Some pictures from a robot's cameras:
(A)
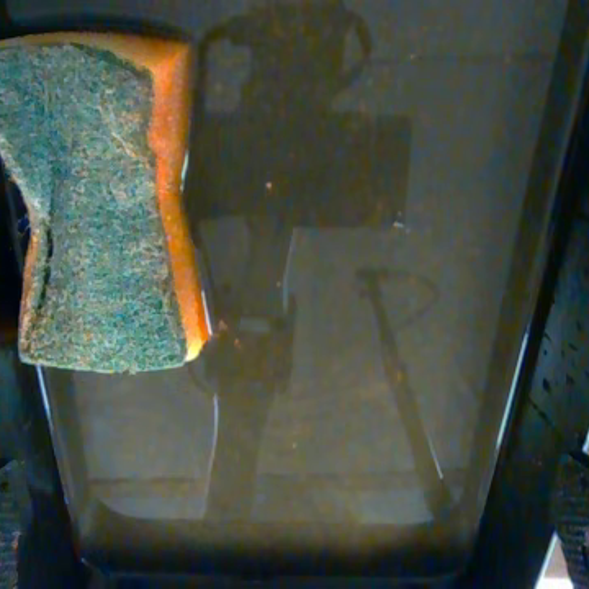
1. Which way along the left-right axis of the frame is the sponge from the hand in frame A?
left
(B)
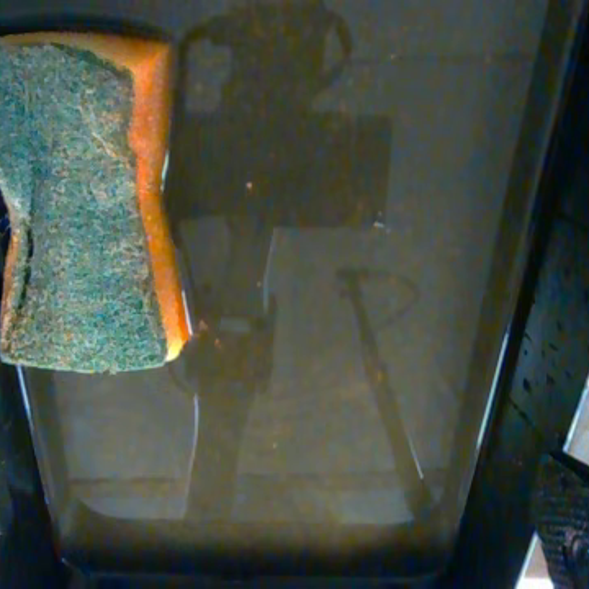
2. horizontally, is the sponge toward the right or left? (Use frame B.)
left
